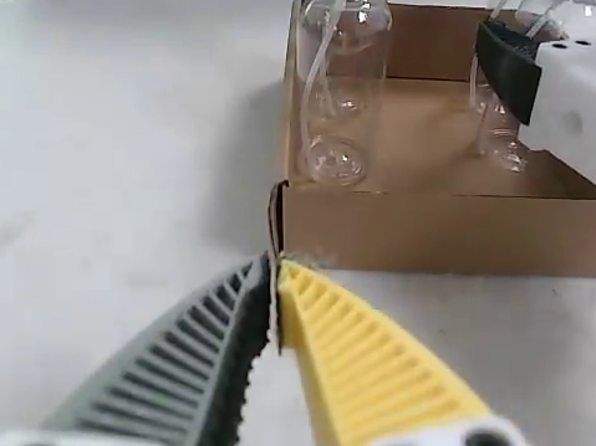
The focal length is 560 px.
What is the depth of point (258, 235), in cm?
30.2
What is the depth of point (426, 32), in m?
0.389
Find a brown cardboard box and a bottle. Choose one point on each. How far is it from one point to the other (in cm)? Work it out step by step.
Brown cardboard box: pixel (437, 209), depth ≈ 25.1 cm
Bottle: pixel (345, 16), depth ≈ 26.4 cm
Offset across the image ≈ 9.8 cm
Depth offset = 26.4 - 25.1 = 1.3 cm
Total distance = √(offset across the image² + depth offset²) = √(9.8² + 1.3²) = 9.9 cm
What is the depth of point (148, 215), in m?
0.310
